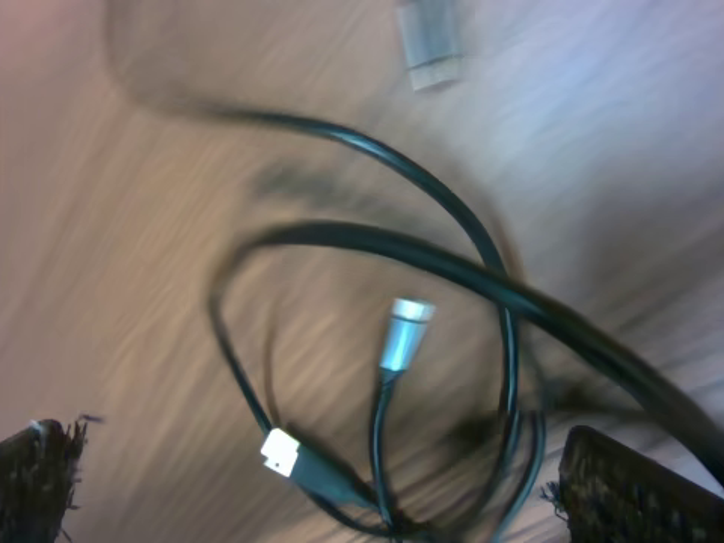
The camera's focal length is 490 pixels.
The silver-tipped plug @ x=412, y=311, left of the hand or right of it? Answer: Right
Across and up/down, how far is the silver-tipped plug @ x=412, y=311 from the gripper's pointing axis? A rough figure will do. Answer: Right 3 cm; down 2 cm
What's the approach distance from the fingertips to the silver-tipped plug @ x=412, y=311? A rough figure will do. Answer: 9 cm
